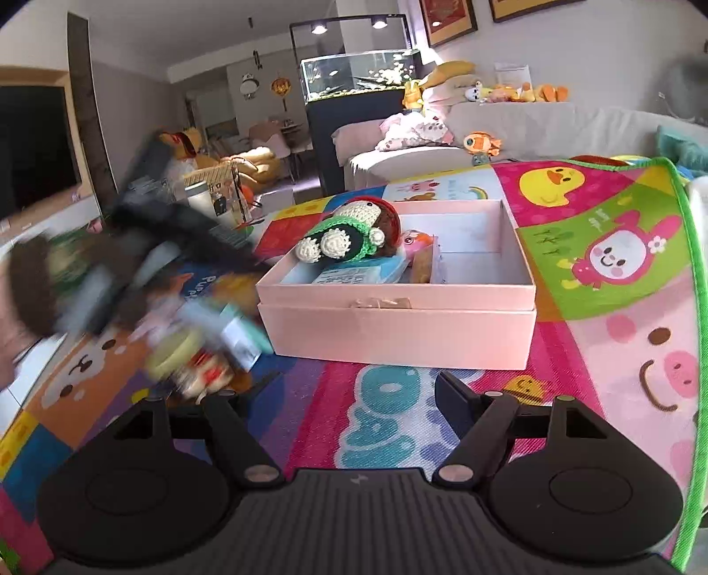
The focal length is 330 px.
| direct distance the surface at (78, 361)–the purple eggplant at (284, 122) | no purple eggplant in this image |
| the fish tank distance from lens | 2207mm |
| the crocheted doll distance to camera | 276mm |
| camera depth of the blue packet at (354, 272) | 280mm |
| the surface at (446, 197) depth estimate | 494mm |
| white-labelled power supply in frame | 0 |
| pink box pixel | (398, 319) |
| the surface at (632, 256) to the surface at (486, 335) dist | 210mm |
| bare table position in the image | not in the image |
